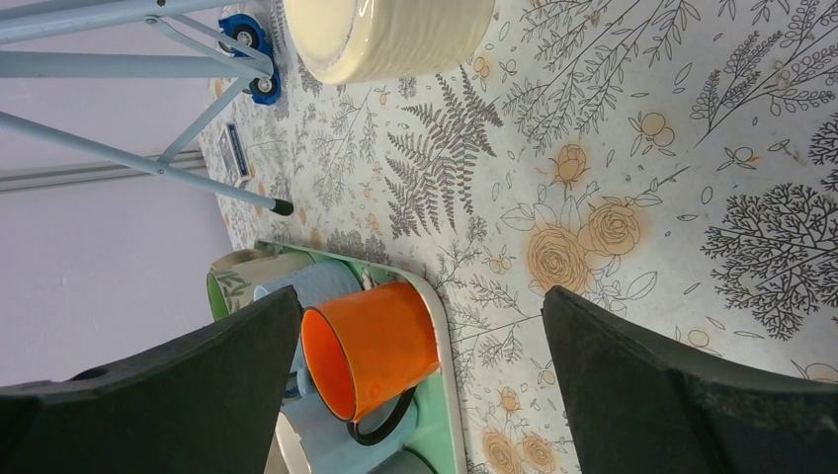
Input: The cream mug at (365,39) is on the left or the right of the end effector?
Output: left
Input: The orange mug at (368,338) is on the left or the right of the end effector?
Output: left
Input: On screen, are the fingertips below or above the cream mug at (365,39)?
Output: below
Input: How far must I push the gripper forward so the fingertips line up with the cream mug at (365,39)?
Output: 11.7 centimeters
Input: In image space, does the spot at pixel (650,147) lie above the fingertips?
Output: yes
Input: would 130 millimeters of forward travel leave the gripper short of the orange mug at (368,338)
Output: no
